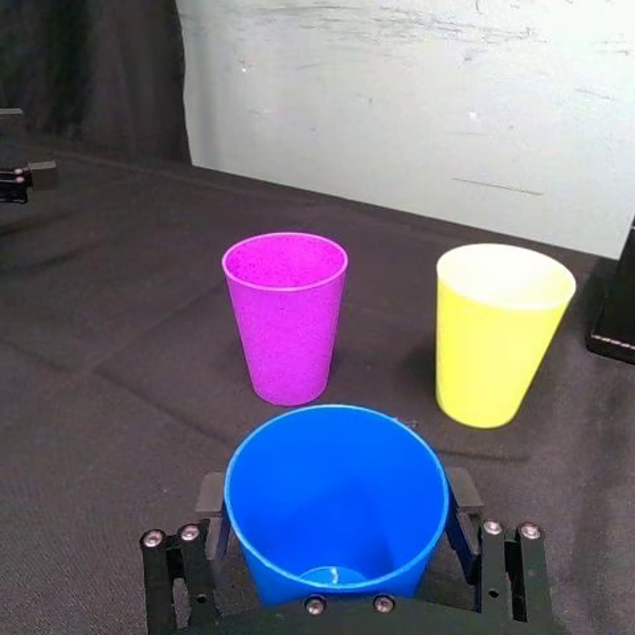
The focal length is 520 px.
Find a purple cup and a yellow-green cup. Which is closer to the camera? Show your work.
Purple cup: pixel (285, 277), depth ≈ 30.3 cm
Yellow-green cup: pixel (478, 367), depth ≈ 25.2 cm
Compare the depths: 25.2 < 30.3
Closer: yellow-green cup
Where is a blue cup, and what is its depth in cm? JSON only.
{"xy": [338, 490], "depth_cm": 18.5}
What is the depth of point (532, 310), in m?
0.225
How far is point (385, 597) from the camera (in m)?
0.117
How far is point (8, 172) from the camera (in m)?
0.358
